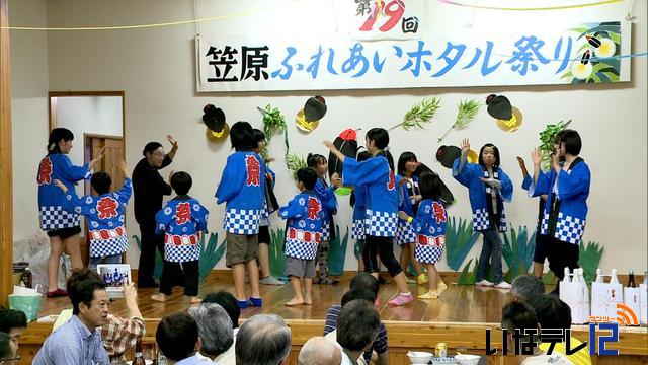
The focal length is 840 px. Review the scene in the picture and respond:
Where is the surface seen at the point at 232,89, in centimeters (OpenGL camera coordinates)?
(-94, 95, -862)

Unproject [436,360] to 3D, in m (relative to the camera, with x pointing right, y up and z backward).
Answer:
(0.54, -0.85, -4.04)

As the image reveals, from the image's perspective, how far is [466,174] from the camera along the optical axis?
7832 millimetres

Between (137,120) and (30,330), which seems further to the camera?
(137,120)

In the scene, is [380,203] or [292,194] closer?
[380,203]

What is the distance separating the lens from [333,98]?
852cm

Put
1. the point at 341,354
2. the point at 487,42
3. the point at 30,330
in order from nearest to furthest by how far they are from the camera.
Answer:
the point at 341,354, the point at 30,330, the point at 487,42

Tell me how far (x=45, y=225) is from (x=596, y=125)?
516 cm

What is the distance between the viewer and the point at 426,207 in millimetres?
7156

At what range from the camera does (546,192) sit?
23.0 ft

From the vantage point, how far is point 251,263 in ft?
21.5

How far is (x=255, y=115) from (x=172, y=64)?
1021 mm

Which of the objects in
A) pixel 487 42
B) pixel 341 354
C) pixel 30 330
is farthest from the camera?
pixel 487 42

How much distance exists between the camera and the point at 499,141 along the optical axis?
324 inches

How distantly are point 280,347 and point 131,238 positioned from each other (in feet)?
20.2

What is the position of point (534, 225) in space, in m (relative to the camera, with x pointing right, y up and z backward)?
(2.04, -0.42, -8.19)

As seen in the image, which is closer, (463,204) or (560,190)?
(560,190)

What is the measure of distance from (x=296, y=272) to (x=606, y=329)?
236cm

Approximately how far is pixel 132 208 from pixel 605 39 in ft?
16.4

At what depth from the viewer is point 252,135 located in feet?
21.4

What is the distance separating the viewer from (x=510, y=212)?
823 centimetres

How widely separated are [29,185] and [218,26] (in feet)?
8.21

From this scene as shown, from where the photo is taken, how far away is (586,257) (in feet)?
26.3
